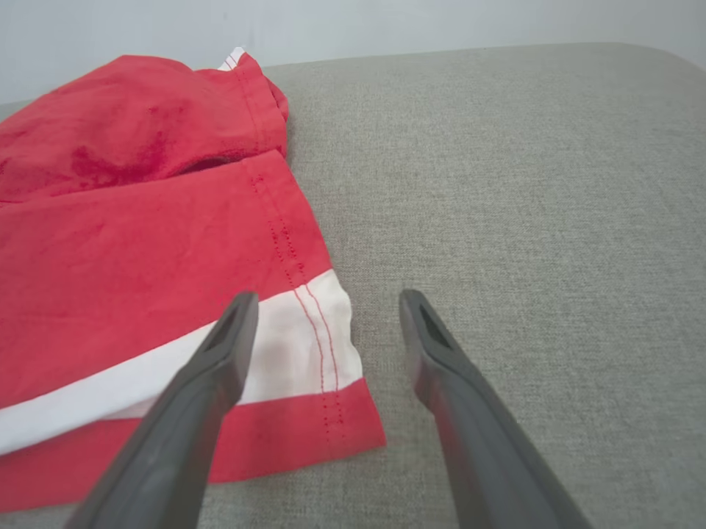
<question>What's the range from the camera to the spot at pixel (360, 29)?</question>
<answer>Approximately 20.4 inches.</answer>
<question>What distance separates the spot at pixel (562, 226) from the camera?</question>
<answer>Estimated at 6.7 inches.</answer>
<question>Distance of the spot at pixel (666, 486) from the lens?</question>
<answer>I'd say 4.0 inches.</answer>
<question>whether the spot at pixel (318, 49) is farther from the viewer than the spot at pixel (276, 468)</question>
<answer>yes</answer>
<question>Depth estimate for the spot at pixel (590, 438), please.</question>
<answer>About 4.4 inches from the camera.</answer>
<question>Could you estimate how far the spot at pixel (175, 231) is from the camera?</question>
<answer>I'd estimate 6.1 inches.</answer>
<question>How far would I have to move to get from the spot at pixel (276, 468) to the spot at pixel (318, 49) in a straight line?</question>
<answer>Best guess: 22.4 inches.</answer>
